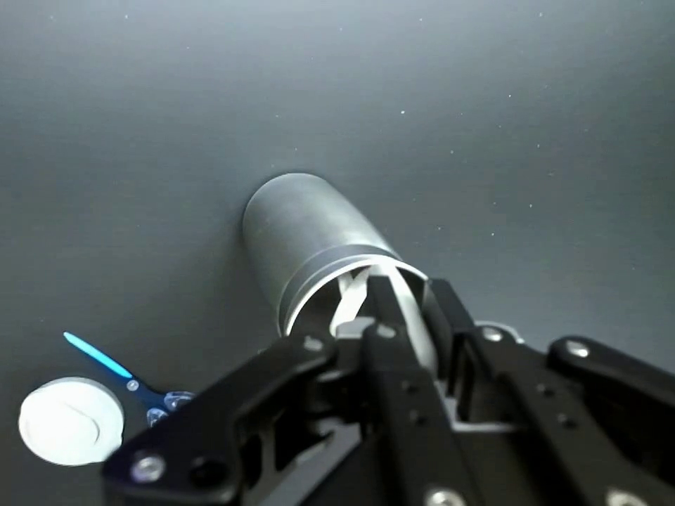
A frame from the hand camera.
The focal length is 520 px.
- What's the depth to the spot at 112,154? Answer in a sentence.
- The spot at 112,154 appears at a camera distance of 41.0 cm.
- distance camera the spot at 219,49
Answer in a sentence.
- The image puts the spot at 219,49 at a depth of 40.5 cm.
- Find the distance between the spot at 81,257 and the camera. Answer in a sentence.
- Along the camera's viewing axis, the spot at 81,257 is 42.9 cm out.
